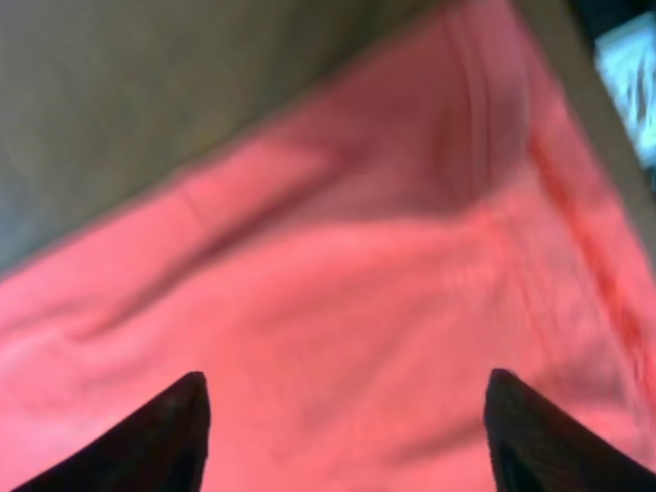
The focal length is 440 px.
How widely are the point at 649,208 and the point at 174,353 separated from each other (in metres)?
0.194

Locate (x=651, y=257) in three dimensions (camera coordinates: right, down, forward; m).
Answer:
(0.105, 0.004, 0.139)

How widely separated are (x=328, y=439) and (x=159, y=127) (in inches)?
5.82

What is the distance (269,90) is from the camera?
168 millimetres

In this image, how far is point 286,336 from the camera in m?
0.184

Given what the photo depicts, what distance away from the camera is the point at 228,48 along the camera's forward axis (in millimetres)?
169

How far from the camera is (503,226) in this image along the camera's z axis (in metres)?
0.151

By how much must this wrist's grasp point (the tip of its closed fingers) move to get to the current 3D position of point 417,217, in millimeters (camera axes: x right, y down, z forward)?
(29, -45, 64)

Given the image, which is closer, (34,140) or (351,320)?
(351,320)

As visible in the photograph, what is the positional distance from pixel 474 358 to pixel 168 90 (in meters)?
0.159

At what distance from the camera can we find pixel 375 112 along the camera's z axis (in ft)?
0.516

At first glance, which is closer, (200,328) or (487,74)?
(487,74)

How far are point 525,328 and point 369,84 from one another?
103 mm

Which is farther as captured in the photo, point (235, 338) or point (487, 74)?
point (235, 338)

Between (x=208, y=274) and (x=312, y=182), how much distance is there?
0.061 metres

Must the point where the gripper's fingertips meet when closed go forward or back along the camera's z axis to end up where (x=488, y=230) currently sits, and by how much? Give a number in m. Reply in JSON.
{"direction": "forward", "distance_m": 0.058}

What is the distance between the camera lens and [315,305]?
178 mm

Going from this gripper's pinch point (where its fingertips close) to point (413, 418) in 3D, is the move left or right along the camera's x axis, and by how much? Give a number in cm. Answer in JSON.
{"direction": "right", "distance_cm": 3.0}

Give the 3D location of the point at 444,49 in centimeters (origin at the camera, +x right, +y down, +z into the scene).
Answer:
(3.9, -6.6, 14.6)

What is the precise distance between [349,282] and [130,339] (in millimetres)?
110

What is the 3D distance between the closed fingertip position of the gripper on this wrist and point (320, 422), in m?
0.100

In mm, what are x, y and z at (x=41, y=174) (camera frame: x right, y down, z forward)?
(-132, -33, 207)

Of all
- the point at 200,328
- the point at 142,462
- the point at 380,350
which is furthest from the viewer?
the point at 200,328

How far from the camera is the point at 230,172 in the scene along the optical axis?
0.585 feet

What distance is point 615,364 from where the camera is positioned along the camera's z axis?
0.486 feet

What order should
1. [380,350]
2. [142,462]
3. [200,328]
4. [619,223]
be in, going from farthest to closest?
[200,328] → [380,350] → [619,223] → [142,462]

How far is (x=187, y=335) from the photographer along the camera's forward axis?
0.649 feet
